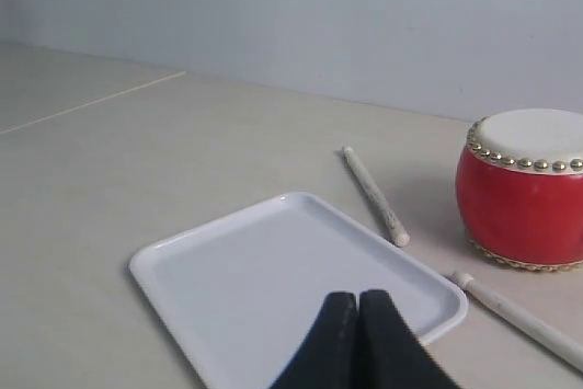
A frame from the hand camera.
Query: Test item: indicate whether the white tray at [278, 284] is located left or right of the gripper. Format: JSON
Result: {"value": "left"}
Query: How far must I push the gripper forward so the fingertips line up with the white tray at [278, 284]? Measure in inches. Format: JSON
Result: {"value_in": 11.8}
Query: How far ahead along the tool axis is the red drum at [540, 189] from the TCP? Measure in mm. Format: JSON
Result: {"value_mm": 280}
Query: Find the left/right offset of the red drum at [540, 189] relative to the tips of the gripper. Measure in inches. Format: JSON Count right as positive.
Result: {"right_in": 5.8}
